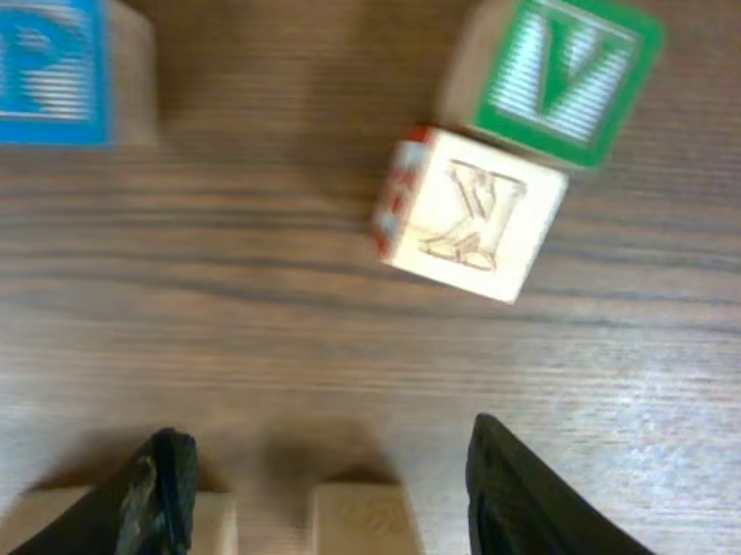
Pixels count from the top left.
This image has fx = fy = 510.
Q1. Imagine arms parked at each side of the frame. Which arm, right or left, would need to stretch less to reach the blue block at <21, 44>?
A1. Left

Q2. In this photo, which edge of the blue block at <21, 44> faces toward the cube at <363, 524>: right or left?
A2. Right

Q3. If the two were slid sideways, each keeping its distance from the camera, until they overlapped in the picture, which of the blue block at <21, 44> or the cube at <363, 524> would be partly hidden?
A3. The cube

